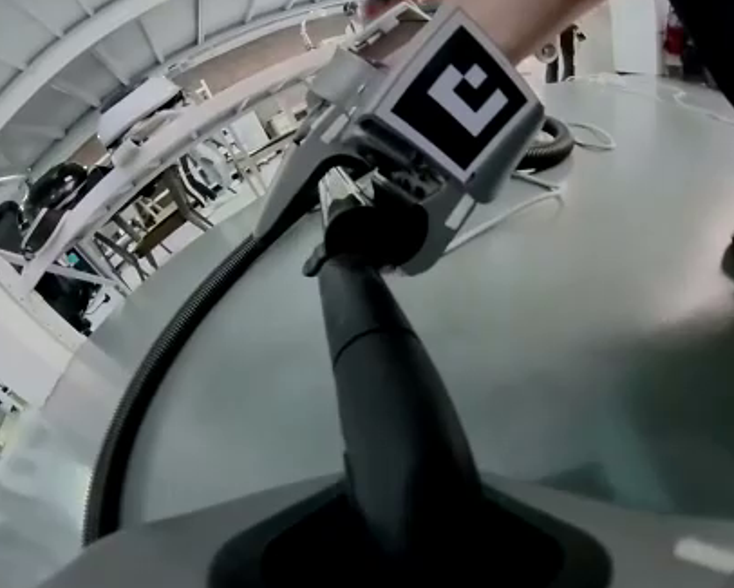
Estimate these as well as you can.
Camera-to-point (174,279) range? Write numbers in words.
Sixty-two centimetres
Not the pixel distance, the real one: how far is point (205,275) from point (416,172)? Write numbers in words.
Fifty-four centimetres
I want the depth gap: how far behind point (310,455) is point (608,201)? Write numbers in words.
Nine centimetres
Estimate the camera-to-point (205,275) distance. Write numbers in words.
Fifty-four centimetres
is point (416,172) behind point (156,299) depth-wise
No
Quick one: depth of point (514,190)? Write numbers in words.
Thirty-five centimetres
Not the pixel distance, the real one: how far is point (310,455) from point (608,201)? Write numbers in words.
Forty-four centimetres
